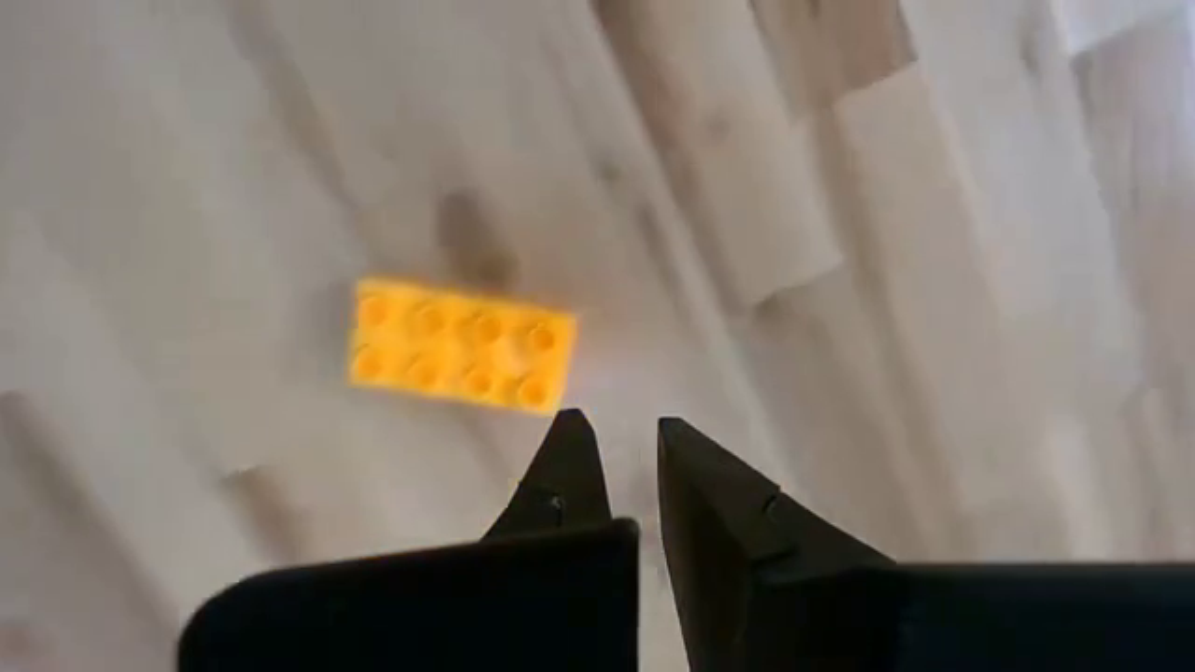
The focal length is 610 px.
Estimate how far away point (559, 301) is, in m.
0.197
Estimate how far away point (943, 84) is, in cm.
18.9
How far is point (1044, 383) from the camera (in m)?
0.211
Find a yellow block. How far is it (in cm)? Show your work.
Position in the image: (445, 344)
Edges: (356, 330), (568, 363)
Span in the image = sqrt((568 - 356)^2 + (363 - 330)^2) = 215 px
True span: about 6.3 cm
Distance = focal length * true span / span in the image = 610 * 6.3 / 215 = 17.9 cm
